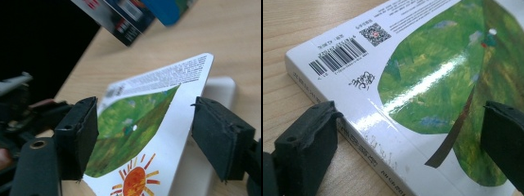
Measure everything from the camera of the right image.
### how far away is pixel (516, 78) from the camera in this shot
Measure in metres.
It's about 0.127 metres away.

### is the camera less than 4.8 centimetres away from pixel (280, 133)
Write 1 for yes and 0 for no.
0

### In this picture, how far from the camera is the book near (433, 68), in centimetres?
The book near (433, 68) sits about 11.2 centimetres away.

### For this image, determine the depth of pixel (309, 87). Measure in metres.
Estimated at 0.095 metres.

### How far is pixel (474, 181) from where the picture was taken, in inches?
Pixel (474, 181) sits about 3.4 inches away.

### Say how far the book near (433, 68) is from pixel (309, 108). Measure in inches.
Around 2.6 inches, point to point.

